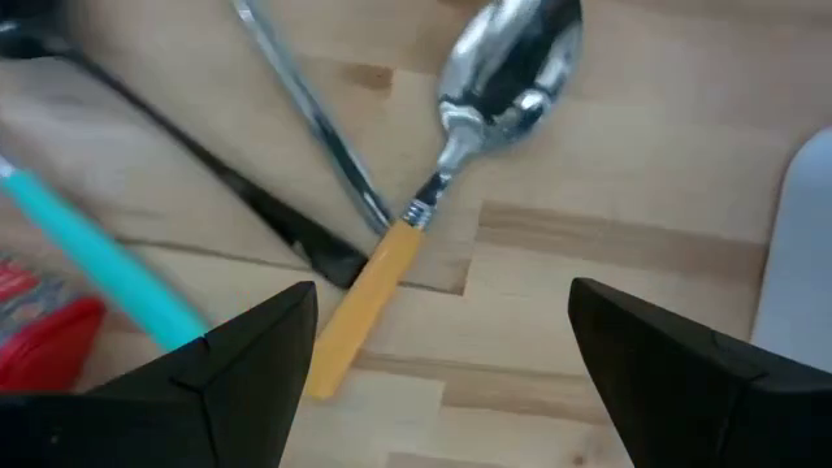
Prompt: How far do I shift left or right to line up with the orange-handled spoon located at (391,261) in cm?
Response: left 2.0 cm

Prompt: How far forward of the tool tip is the orange-handled spoon located at (391,261), along the tool axis in cm?
Response: 6.3 cm

